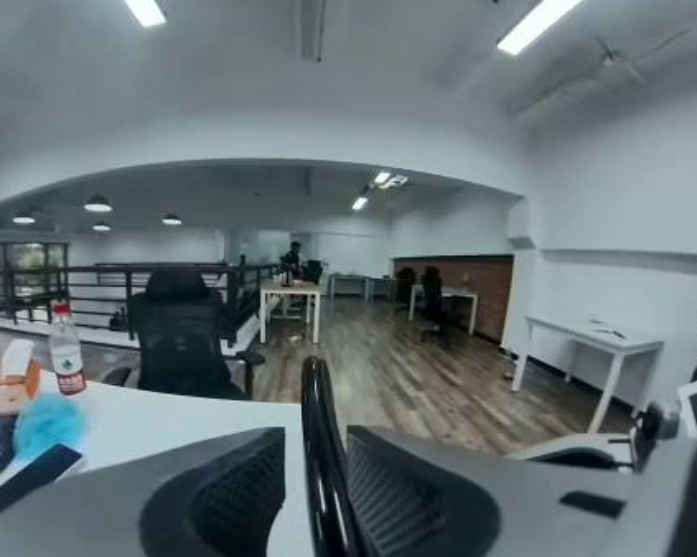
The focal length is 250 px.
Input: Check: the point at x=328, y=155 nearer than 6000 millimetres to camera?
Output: yes
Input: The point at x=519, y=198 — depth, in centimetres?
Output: 312.8 centimetres
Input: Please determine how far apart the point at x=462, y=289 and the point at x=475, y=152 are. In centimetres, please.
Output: 272.8 centimetres
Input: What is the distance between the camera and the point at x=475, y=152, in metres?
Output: 2.888 metres
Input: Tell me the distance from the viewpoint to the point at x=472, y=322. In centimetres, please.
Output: 441.1 centimetres
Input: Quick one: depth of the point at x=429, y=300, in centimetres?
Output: 395.5 centimetres
